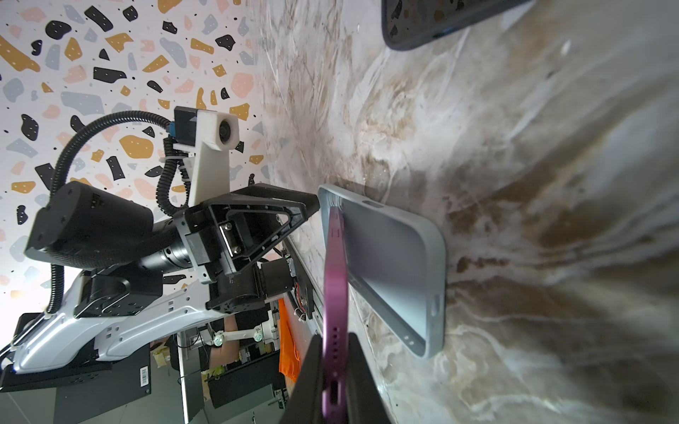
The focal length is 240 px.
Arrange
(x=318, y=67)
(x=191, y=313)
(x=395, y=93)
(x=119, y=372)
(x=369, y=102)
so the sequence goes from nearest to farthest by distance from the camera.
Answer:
(x=395, y=93)
(x=369, y=102)
(x=318, y=67)
(x=191, y=313)
(x=119, y=372)

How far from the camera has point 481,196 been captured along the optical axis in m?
0.090

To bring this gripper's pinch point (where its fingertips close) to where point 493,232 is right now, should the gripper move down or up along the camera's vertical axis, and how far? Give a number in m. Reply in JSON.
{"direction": "up", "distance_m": 0.043}

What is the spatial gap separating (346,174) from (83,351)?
48.2 cm

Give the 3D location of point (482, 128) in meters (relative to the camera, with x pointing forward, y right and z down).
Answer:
(0.086, 0.053, -0.027)

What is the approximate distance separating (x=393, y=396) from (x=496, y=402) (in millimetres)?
107

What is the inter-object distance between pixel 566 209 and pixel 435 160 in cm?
5.0

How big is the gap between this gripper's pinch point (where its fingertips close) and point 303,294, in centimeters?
32.8

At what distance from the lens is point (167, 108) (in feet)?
1.918

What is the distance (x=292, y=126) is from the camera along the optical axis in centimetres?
32.7

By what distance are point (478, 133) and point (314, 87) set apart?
0.181m

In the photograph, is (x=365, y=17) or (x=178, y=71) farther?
(x=178, y=71)

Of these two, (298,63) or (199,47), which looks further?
(199,47)

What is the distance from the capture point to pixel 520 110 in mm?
74

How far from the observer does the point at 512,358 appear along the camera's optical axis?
0.090 metres

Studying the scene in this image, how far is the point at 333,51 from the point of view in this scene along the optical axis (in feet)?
0.598

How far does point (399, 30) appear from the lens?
0.102 metres

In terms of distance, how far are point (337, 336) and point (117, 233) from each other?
0.760 ft

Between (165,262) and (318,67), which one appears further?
(165,262)

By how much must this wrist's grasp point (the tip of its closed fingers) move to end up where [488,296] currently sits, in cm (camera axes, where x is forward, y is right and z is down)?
(0.0, 6.2, -1.8)

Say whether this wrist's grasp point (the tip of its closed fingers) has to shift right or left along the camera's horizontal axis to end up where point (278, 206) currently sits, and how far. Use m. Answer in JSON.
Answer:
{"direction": "left", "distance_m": 0.048}

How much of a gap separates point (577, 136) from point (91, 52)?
79.5 cm

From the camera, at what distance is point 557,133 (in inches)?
2.61

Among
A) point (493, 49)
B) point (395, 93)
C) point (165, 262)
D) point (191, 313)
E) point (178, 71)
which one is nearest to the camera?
point (493, 49)

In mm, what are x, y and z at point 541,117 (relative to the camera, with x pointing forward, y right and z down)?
(69, 60, -25)

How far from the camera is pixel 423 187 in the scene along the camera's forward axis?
0.385 ft

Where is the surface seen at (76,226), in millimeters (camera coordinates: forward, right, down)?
(182, -198, 12)
